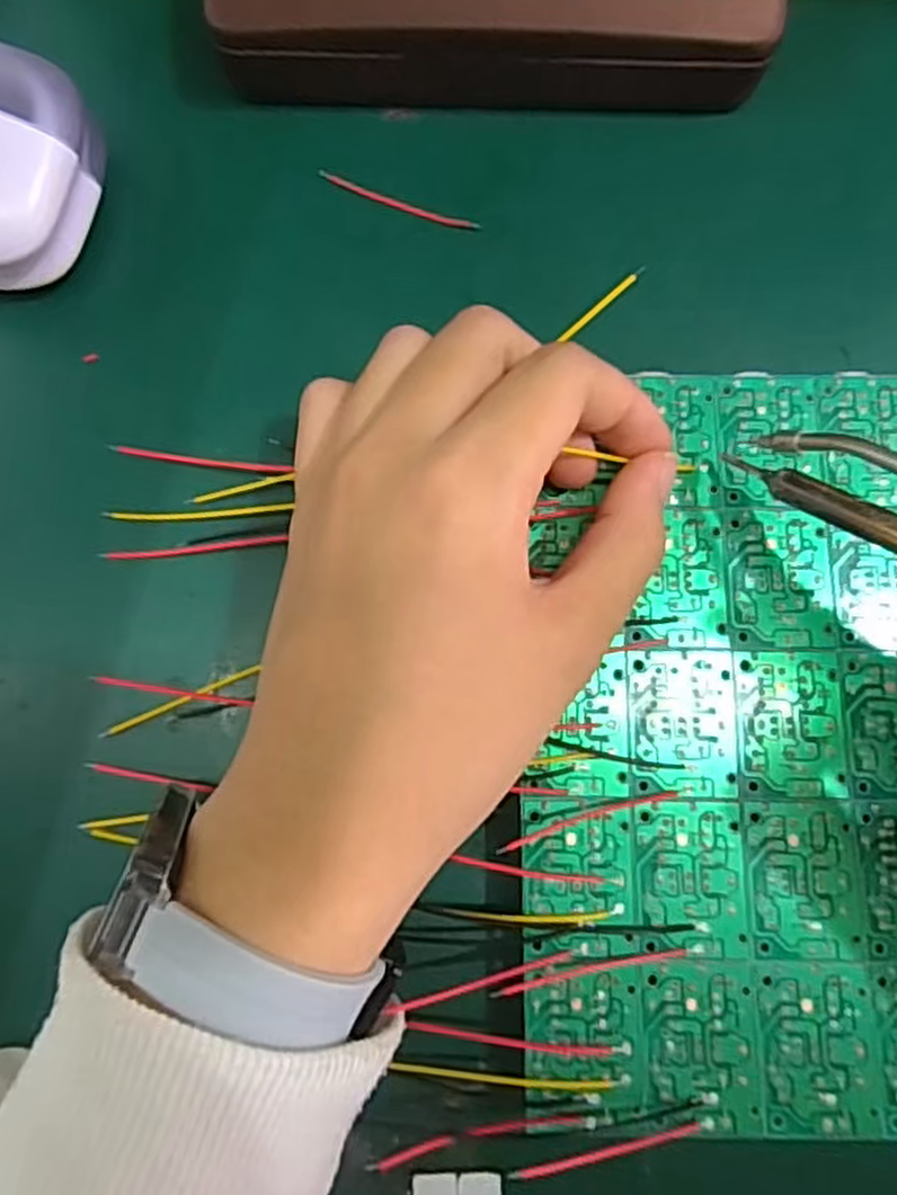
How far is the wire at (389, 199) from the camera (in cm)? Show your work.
Endpoints: (319, 177), (475, 232)
Physical size ~ 4.7 cm
Apparent size = sqrt((475 - 319)**2 + (232 - 177)**2) = 165 px
Focal length ~ 830 px
Distance = focal length * physical size / apparent size = 830 * 4.7 / 165 = 23.6 cm
